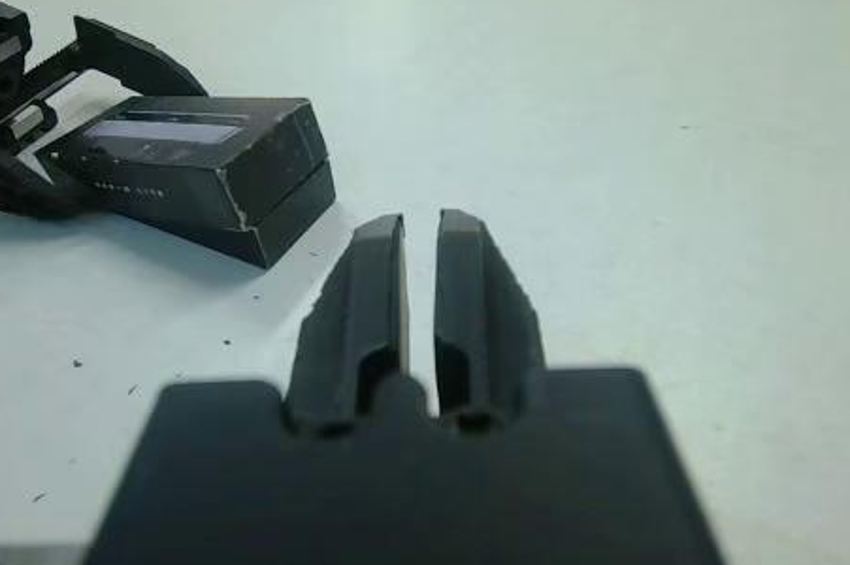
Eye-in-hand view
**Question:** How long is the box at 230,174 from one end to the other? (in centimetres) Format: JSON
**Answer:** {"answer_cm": 11.5}

